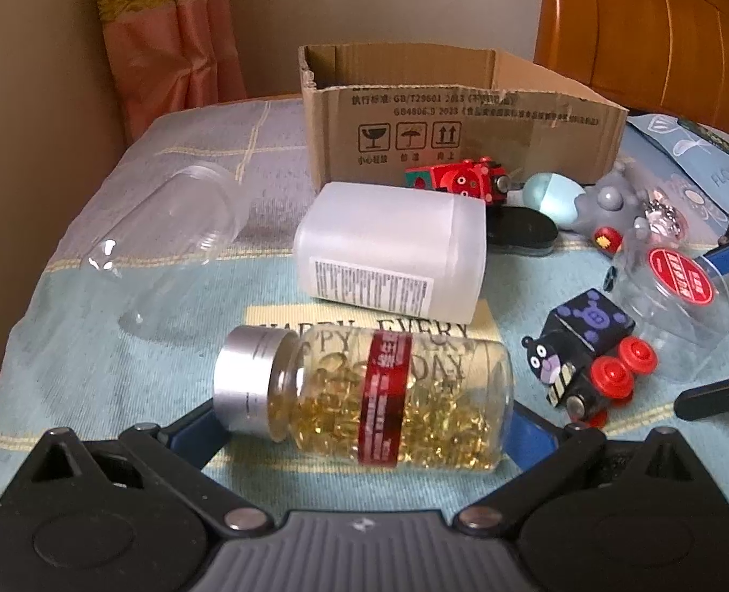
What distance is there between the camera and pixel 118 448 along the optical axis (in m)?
0.080

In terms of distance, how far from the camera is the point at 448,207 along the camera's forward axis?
0.595 ft

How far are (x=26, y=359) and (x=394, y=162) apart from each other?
256 mm

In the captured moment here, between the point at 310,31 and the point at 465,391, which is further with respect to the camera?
the point at 310,31

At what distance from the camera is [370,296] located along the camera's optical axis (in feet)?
0.587

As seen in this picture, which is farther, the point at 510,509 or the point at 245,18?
the point at 245,18

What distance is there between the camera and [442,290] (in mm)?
165

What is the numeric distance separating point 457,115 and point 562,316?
5.95 inches

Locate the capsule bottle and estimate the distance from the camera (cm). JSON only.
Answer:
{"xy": [368, 402], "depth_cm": 11.1}

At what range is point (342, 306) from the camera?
0.194 m

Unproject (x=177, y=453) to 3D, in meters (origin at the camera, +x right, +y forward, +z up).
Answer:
(-0.051, 0.095, -0.043)

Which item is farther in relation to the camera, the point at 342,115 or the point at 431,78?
the point at 431,78

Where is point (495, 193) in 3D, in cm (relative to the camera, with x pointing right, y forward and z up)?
(7.7, 22.2, 6.1)

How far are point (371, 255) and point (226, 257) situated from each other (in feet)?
0.325

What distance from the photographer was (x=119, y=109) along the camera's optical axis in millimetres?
600

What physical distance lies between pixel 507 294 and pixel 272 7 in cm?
91.0

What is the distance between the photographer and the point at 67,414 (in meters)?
0.139

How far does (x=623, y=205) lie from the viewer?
0.207 metres
